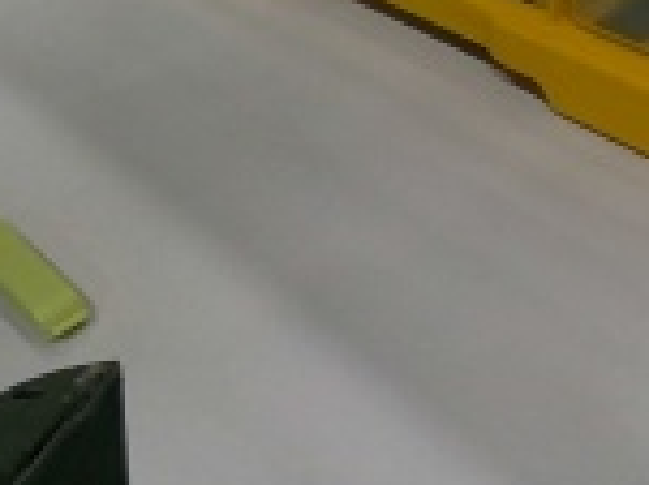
The distance from the camera to the small green block seen at (19,276) is 26.9 cm.
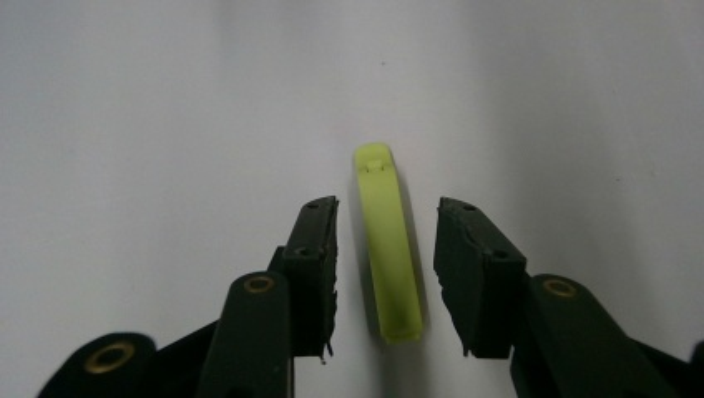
The distance from the camera to point (268,241) is 12.9 cm.
